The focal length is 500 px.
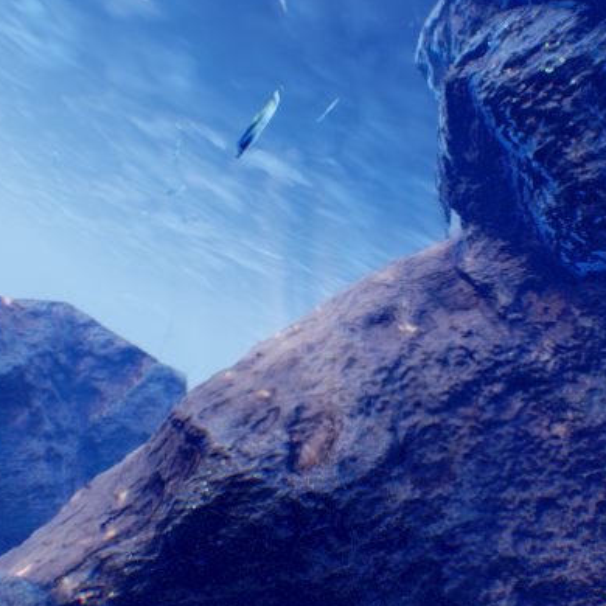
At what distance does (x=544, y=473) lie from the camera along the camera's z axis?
4.32 meters

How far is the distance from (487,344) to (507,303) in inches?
19.4

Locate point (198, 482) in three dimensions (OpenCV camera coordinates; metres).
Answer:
(-0.76, 1.32, 3.90)

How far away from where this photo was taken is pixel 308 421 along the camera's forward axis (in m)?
4.11

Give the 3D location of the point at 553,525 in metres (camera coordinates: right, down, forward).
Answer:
(2.14, 1.88, 4.18)

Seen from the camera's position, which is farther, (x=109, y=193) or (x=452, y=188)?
(x=109, y=193)

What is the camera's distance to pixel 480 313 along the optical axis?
4824 millimetres

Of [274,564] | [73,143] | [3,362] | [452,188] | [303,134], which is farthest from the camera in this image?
[73,143]

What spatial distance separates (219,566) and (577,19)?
5116 mm

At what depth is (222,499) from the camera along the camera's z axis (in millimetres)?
3706

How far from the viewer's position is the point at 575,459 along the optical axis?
4272mm

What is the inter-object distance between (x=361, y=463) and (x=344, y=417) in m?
0.38

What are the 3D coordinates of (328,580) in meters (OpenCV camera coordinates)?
(0.21, 2.00, 3.77)

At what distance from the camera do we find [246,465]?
3820 millimetres

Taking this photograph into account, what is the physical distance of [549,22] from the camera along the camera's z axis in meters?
3.96

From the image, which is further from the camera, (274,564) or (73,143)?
(73,143)

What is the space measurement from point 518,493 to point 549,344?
1359 millimetres

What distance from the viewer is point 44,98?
19925 mm

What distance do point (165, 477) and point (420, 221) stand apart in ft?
41.3

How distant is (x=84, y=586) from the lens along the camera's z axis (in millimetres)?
3958

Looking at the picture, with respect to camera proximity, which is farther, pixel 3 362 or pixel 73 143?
pixel 73 143

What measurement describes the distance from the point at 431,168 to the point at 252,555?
11.0 metres

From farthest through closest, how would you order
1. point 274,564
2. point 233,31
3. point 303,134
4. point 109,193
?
point 109,193, point 303,134, point 233,31, point 274,564
